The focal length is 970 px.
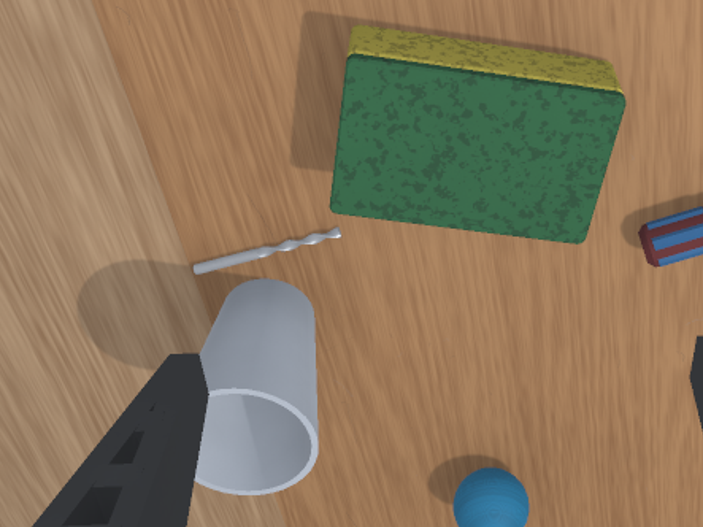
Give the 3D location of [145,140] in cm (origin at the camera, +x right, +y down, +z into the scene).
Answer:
(-9.2, -5.5, 44.2)

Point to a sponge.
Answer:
[473, 135]

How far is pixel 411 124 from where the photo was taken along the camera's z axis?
38.8cm

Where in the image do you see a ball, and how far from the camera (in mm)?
(491, 507), 524 mm

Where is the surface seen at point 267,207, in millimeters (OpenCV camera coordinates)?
(-39, -27, 460)

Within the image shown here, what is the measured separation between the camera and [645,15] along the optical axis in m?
0.39

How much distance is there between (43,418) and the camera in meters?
0.55

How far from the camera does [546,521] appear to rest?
1.911 ft

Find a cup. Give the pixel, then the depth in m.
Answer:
(270,367), 0.425 m

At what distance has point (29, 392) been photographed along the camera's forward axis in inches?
21.33

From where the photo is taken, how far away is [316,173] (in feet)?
1.47

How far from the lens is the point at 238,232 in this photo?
46.9 cm

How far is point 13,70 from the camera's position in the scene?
0.43 metres
